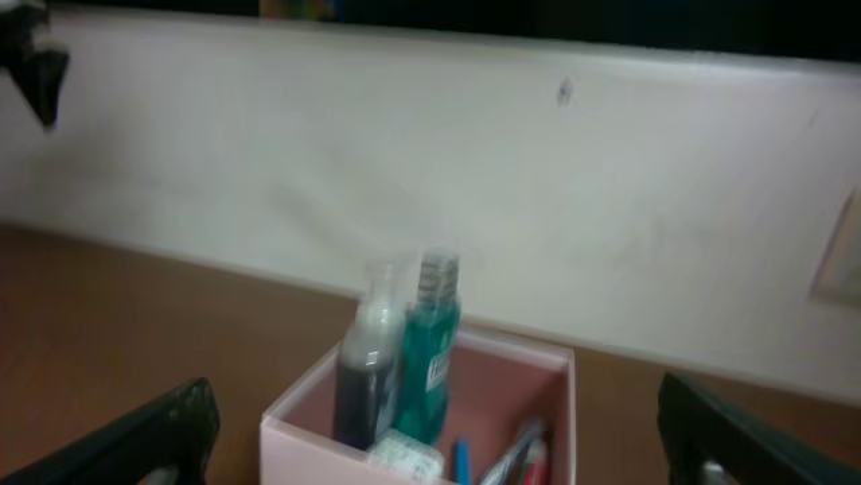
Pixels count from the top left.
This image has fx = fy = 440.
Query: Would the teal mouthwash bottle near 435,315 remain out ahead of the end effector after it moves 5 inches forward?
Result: yes
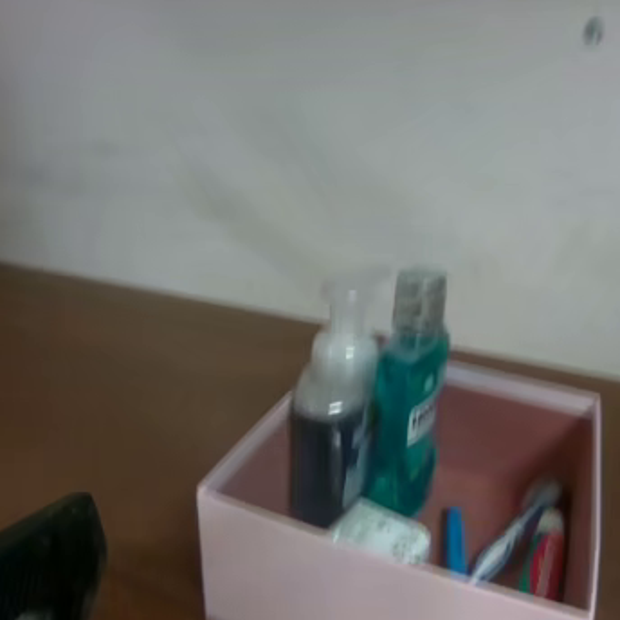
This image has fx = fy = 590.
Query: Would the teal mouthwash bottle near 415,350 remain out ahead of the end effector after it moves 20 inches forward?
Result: no
